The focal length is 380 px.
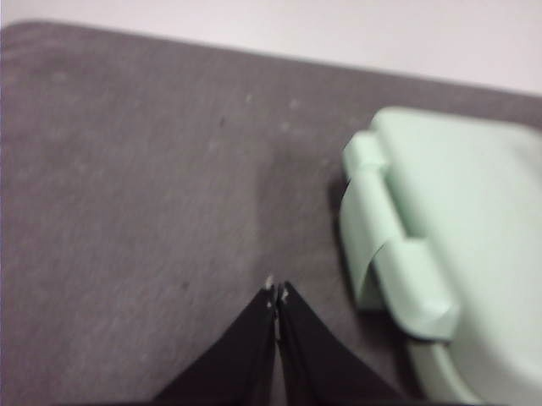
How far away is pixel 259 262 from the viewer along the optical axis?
29.1 cm

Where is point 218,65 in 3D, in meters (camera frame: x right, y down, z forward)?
(-0.090, -0.212, 0.591)

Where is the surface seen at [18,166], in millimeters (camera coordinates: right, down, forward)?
(-224, -32, 334)

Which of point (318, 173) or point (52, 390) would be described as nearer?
point (52, 390)

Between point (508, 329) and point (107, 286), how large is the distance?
230mm

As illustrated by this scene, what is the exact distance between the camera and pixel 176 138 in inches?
16.05

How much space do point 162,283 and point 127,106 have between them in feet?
0.860

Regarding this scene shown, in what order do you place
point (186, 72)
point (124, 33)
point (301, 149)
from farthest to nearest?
1. point (124, 33)
2. point (186, 72)
3. point (301, 149)

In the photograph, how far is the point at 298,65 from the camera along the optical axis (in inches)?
25.46

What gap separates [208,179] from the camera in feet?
1.185

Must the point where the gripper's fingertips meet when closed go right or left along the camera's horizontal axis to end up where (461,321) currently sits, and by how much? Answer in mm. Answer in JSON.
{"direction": "right", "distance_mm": 85}

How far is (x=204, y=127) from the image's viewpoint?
17.19 inches

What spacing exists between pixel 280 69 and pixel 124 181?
36.8 cm

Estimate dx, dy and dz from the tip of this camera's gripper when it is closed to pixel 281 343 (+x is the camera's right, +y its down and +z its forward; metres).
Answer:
(0.000, 0.016, 0.002)

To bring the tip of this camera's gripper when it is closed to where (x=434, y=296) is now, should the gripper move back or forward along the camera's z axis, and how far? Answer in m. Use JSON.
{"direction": "forward", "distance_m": 0.064}

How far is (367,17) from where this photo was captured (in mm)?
642

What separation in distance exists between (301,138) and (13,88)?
33.2 cm

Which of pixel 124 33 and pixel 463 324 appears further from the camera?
pixel 124 33

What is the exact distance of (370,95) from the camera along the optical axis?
59.1 centimetres

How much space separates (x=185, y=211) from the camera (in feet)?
1.061

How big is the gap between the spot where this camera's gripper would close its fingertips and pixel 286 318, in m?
0.027

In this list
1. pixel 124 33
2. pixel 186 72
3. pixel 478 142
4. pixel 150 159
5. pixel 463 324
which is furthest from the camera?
pixel 124 33

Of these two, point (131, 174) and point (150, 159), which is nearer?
point (131, 174)

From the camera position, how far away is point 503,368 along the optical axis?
0.162 metres

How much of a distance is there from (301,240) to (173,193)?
121 mm

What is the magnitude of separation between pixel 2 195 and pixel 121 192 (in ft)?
0.286

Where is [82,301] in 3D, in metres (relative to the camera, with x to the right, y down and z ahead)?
(-0.123, 0.062, 0.244)
